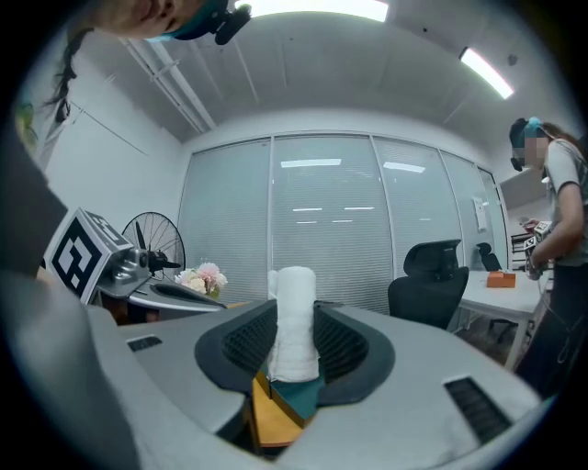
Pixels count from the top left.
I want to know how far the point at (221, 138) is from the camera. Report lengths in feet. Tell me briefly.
The depth is 4.9 feet.

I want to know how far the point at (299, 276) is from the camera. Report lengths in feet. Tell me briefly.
The depth is 0.4 feet.

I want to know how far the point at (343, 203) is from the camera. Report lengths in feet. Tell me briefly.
The depth is 4.1 feet.

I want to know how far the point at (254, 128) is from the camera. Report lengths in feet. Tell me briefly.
The depth is 4.8 feet.

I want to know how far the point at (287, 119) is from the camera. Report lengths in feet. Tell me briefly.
The depth is 4.7 feet.

